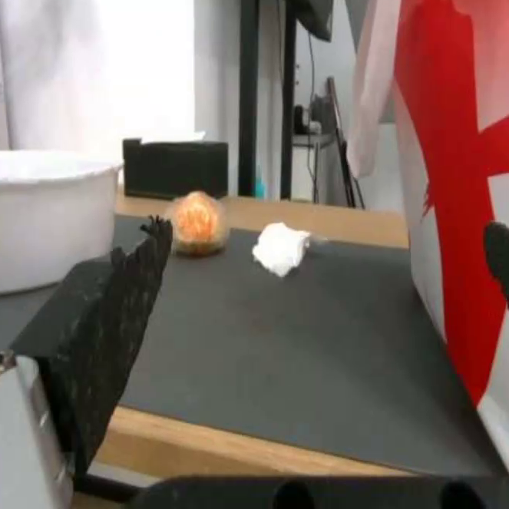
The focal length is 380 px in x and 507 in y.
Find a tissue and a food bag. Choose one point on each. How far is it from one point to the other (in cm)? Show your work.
Tissue: at (281, 248), depth ≈ 50.6 cm
Food bag: at (196, 223), depth ≈ 48.4 cm
Offset across the image ≈ 11.2 cm
Depth offset = 50.6 − 48.4 = 2.2 cm
Total distance = √(offset across the image² + depth offset²) = √(11.2² + 2.2²) = 11.4 cm
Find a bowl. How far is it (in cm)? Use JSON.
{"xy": [18, 214], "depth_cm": 35.4}
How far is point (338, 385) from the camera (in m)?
0.278
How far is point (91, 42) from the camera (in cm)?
91.3
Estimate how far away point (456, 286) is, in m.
0.238
